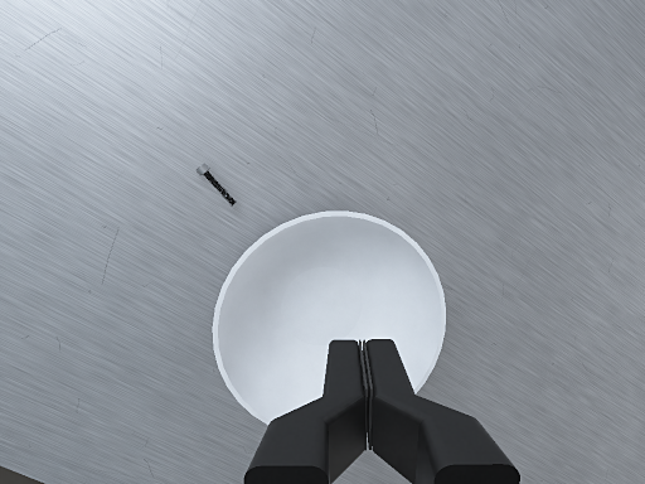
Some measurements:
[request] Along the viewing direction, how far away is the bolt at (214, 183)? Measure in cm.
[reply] I'd estimate 27.4 cm.
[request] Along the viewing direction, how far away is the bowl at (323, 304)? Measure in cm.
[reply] I'd estimate 30.3 cm.
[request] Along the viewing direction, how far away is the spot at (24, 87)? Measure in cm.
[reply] I'd estimate 25.2 cm.
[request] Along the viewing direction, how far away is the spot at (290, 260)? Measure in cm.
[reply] I'd estimate 29.0 cm.
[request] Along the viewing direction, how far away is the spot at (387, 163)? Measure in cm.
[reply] I'd estimate 29.8 cm.
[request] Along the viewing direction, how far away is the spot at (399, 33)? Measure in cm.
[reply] I'd estimate 28.4 cm.
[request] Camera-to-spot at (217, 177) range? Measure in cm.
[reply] 28.0 cm or so.
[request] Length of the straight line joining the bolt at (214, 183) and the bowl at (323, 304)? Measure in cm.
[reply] About 11.0 cm.
